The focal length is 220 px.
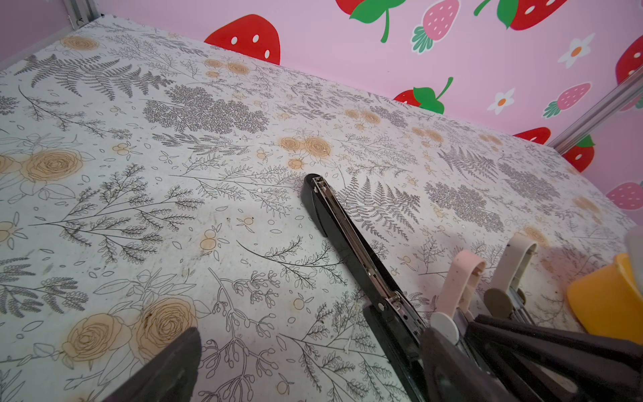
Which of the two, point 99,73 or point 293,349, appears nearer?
point 293,349

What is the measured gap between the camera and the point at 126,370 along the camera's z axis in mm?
139

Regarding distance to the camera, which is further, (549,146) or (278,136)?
(549,146)

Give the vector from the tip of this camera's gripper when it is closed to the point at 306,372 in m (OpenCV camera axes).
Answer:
(-0.003, 0.060, 0.071)

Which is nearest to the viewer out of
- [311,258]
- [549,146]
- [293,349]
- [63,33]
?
[293,349]

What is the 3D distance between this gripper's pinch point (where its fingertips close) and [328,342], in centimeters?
9.9

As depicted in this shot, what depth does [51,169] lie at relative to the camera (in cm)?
20.2

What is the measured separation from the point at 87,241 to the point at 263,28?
467 mm

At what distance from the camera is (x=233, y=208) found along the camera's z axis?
0.230m

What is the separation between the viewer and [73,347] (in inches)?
5.45

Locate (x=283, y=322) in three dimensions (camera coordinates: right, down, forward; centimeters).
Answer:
(-2.3, 8.4, 18.0)

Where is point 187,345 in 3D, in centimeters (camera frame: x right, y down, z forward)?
(-4.6, 4.6, 8.3)

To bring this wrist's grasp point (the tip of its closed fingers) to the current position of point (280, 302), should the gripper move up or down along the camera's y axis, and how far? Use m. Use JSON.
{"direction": "down", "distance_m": 0.021}

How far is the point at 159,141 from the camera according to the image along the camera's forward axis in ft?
0.843

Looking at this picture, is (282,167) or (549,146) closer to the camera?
(282,167)

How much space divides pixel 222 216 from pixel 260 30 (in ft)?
1.376

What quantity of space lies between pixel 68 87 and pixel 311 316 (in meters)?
0.373

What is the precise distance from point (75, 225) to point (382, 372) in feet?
0.884

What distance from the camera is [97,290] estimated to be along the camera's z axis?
15.9 centimetres

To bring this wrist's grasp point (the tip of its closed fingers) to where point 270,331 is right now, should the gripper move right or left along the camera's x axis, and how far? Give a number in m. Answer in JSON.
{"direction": "left", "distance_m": 0.031}

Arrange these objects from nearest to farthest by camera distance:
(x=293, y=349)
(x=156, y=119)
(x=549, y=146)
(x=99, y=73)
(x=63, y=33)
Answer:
(x=293, y=349) → (x=156, y=119) → (x=99, y=73) → (x=63, y=33) → (x=549, y=146)

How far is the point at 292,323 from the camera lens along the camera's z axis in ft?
0.595

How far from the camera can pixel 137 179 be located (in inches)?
8.66

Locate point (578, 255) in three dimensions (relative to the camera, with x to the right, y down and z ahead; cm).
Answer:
(42.4, 6.5, 35.7)

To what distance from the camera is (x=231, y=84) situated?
371 millimetres

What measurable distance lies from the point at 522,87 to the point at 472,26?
0.742 ft

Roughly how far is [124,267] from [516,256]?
1.131 ft
